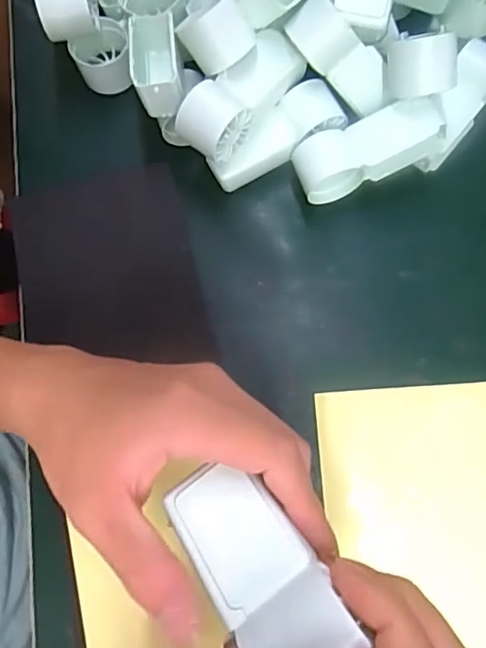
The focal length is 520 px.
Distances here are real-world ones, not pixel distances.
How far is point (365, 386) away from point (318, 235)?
104 mm

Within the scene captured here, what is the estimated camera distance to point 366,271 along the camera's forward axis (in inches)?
13.28

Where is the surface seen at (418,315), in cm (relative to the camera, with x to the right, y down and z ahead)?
(11.3, -0.6, 32.9)

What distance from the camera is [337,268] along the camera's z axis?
0.339 m

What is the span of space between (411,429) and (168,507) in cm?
16.3

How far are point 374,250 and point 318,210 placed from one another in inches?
1.86

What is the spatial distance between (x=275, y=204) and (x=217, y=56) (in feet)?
0.325

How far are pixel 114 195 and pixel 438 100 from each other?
0.218 m

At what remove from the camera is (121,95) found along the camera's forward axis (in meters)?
0.374

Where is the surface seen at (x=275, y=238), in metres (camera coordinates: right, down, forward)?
(0.022, -0.058, 0.344)

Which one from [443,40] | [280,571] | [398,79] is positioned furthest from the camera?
[398,79]

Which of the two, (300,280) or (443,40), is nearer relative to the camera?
(443,40)

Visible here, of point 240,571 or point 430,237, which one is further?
point 430,237

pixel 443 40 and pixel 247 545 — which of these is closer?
pixel 247 545

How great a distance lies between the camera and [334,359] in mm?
327

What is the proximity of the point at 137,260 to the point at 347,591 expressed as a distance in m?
0.235

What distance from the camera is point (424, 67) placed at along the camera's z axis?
299 mm

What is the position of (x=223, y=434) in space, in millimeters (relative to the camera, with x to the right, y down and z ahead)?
(-7, 41, 203)

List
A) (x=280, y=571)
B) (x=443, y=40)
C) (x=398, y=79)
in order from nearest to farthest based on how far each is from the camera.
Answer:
(x=280, y=571) < (x=443, y=40) < (x=398, y=79)

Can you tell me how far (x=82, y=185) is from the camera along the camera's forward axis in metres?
0.362

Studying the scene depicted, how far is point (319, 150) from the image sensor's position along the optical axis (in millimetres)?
322

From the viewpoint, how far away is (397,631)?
0.166 m

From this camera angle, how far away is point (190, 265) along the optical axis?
345 millimetres
